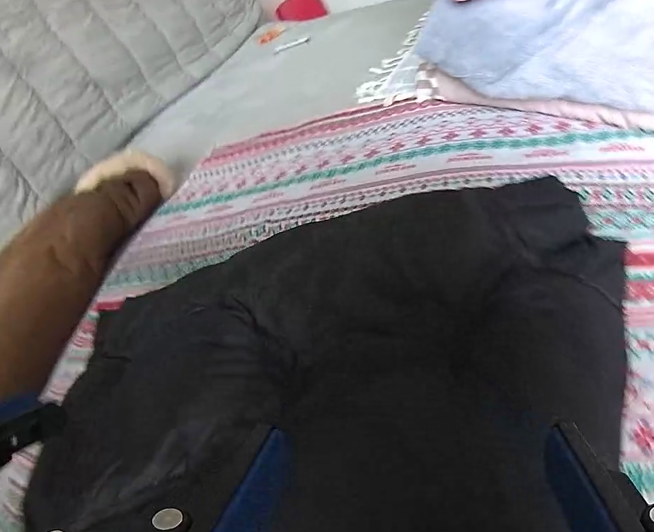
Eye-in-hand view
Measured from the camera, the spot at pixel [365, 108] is 55.5 cm away.
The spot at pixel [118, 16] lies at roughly 88.7 cm from the camera.
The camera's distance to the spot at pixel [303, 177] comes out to 48.0 cm.
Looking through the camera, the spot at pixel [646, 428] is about 16.4 cm away.
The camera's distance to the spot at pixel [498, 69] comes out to 34.0 cm.
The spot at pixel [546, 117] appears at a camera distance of 37.8 cm.
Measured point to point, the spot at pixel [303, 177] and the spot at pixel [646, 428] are 40.8 cm apart.
